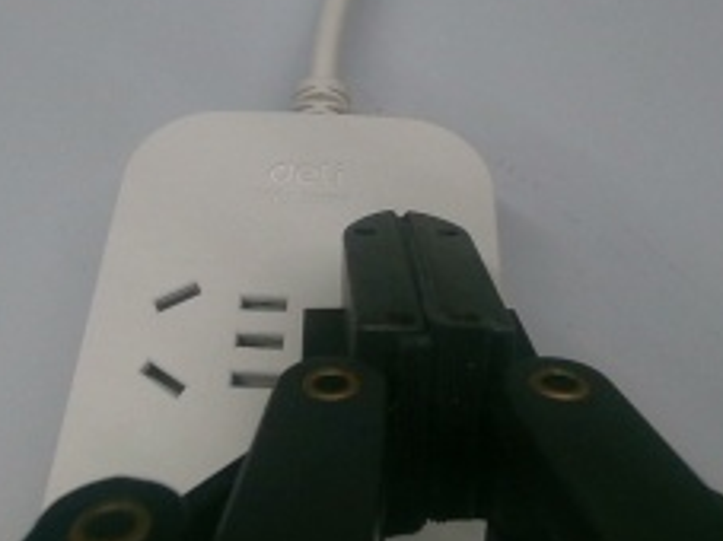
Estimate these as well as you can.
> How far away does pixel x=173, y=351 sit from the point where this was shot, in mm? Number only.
108
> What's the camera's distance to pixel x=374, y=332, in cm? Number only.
7.5
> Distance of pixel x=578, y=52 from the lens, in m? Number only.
0.184
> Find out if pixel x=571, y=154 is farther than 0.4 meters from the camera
No
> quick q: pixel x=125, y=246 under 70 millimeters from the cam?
No
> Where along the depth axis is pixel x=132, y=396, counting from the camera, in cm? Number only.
10.4
